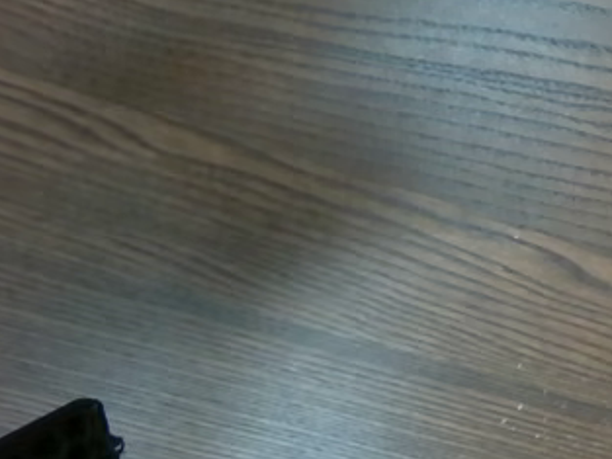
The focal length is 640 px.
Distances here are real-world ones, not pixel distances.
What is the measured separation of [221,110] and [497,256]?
0.443 ft

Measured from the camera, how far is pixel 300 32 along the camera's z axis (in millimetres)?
257

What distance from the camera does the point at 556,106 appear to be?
259 millimetres

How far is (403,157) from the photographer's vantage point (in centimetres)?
26.9

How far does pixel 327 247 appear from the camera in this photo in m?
0.282

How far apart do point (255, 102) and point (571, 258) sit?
15.7cm

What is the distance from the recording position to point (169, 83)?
0.871 ft

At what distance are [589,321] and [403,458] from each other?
11.3cm

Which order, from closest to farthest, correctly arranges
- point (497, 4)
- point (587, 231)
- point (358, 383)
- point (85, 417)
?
point (85, 417) < point (497, 4) < point (587, 231) < point (358, 383)

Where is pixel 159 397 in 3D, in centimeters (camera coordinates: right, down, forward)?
(-6.4, 7.6, 30.6)

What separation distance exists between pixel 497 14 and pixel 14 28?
0.189 metres

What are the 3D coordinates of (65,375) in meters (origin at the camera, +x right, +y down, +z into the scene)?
(-0.104, 0.065, 0.304)

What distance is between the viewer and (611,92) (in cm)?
25.7

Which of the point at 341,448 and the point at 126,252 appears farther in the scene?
the point at 341,448

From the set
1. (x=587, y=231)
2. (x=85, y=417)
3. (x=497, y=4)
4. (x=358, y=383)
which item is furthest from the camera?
(x=358, y=383)

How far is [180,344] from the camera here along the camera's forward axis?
0.977 ft

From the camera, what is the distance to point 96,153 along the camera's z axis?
0.902ft

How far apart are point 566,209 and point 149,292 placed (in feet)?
0.614

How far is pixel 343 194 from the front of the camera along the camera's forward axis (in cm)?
27.5

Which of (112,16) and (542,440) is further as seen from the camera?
(542,440)

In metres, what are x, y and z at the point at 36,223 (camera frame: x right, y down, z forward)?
(-0.109, -0.003, 0.285)

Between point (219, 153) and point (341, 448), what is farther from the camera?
point (341, 448)

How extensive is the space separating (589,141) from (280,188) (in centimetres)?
13.6
